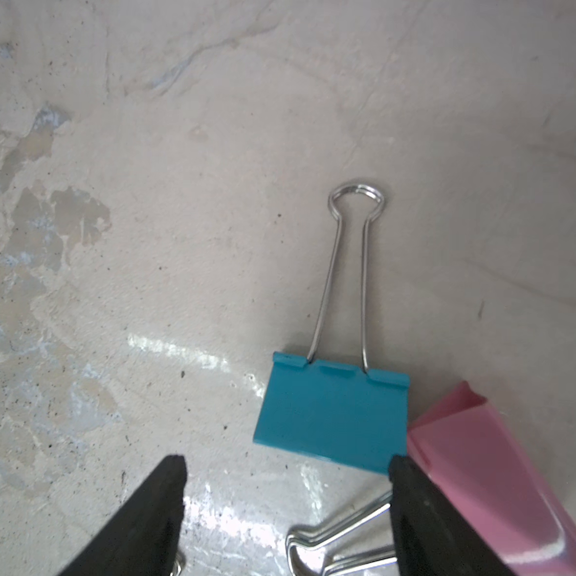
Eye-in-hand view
Forward distance along the approach axis, fingertips to the teal clip at (333, 412)? Answer: 2.3 centimetres
Quick one: is the teal clip at (333, 412) leftward of the tool tip? (Y/N) Answer: N
